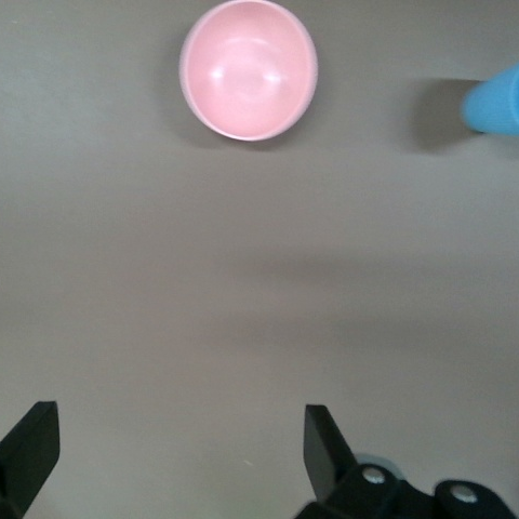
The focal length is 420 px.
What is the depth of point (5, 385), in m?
0.566
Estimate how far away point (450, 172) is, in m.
0.503
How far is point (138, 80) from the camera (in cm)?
47.9
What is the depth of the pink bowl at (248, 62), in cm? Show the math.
Real size ≈ 14.2 cm
Edge pixels: (180, 70), (317, 70)
Apparent size = 317 - 180 = 137 px
Distance from the camera = focal length × real size / apparent size = 420 × 14.2 / 137 = 43.5 cm
